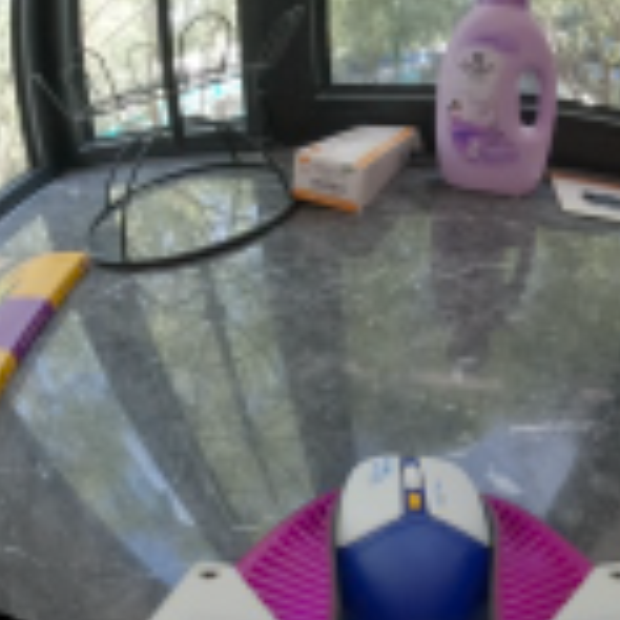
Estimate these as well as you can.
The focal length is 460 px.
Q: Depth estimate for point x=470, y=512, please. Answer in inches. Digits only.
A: 4.8
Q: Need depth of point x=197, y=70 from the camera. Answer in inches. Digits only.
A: 24.9
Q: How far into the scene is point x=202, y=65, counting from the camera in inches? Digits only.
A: 24.7
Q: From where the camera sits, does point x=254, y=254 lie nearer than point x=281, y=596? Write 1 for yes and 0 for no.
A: 0
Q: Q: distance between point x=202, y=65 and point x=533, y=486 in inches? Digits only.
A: 27.4
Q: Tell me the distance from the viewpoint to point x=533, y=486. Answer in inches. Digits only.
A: 7.5
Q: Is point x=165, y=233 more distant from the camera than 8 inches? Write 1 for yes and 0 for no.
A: 1
